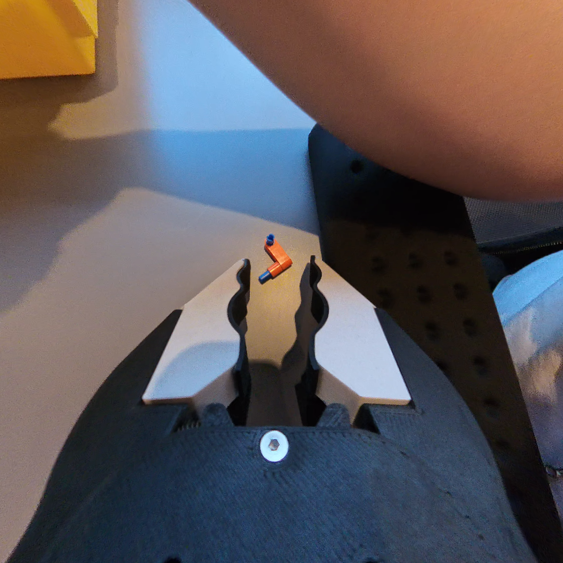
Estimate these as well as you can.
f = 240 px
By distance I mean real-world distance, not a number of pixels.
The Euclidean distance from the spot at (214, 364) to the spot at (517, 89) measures 139 mm.
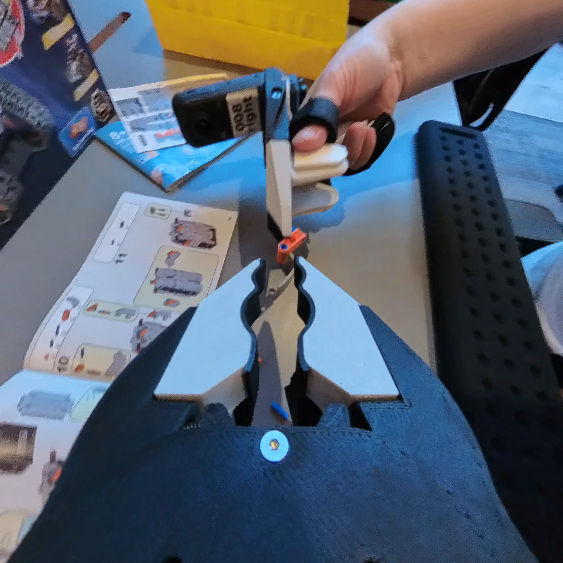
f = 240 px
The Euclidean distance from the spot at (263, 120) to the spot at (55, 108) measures 206 mm.
